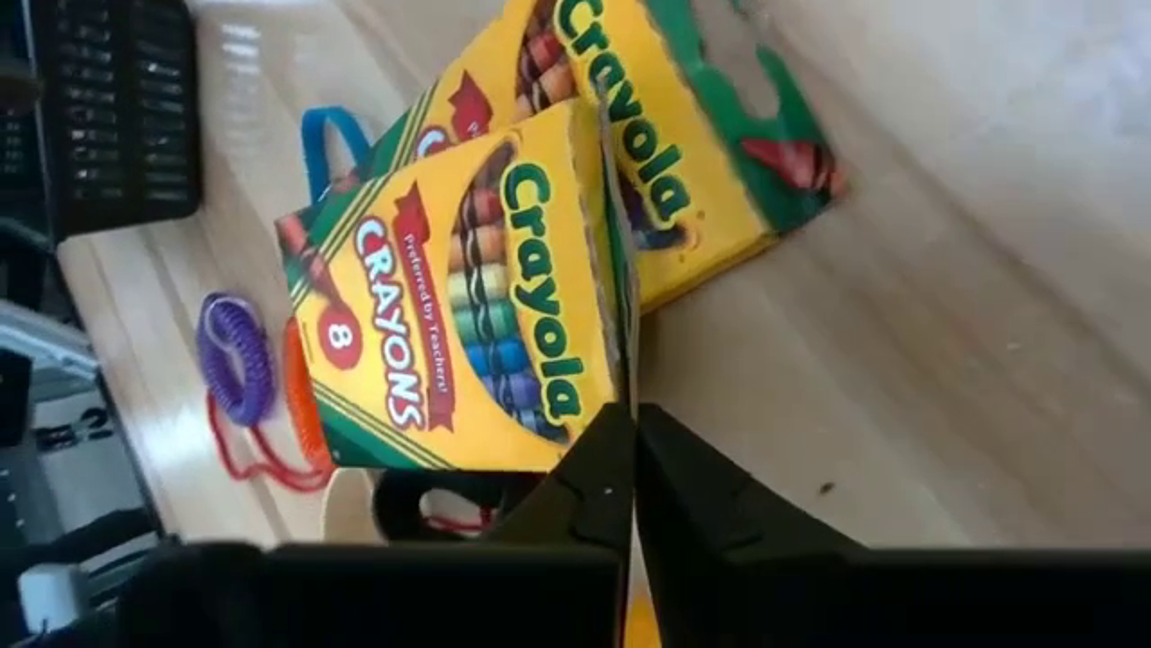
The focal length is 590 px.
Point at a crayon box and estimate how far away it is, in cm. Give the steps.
Pixel: (457, 269)
Edge pixels: (433, 156), (509, 469)
Span in the image = √((509 − 433)² + (469 − 156)²) = 322 px
Physical span ≈ 6.9 cm
Distance = focal length × physical span ÷ span in the image = 590 × 6.9 ÷ 322 = 12.6 cm
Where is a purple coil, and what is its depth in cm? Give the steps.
Pixel: (229, 330)
Edge pixels: (222, 293), (248, 426)
Span in the image = √((248 − 222)² + (426 − 293)²) = 136 px
Physical span ≈ 5.4 cm
Distance = focal length × physical span ÷ span in the image = 590 × 5.4 ÷ 136 = 23.4 cm
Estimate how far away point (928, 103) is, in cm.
9.0
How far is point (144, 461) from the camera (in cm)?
34.7
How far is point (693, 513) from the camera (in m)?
0.066
